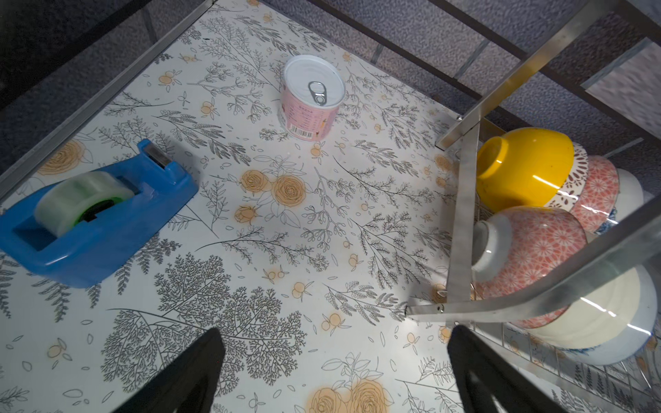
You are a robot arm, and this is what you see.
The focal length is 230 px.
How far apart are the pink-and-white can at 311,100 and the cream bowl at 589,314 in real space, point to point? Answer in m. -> 0.314 metres
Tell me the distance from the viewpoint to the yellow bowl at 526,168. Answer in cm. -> 25.4 centimetres
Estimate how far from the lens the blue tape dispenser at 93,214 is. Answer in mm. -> 167 millimetres
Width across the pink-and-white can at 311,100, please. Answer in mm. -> 65 millimetres
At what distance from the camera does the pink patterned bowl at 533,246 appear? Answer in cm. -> 19.6 centimetres
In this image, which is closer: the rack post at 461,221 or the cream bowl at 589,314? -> the cream bowl
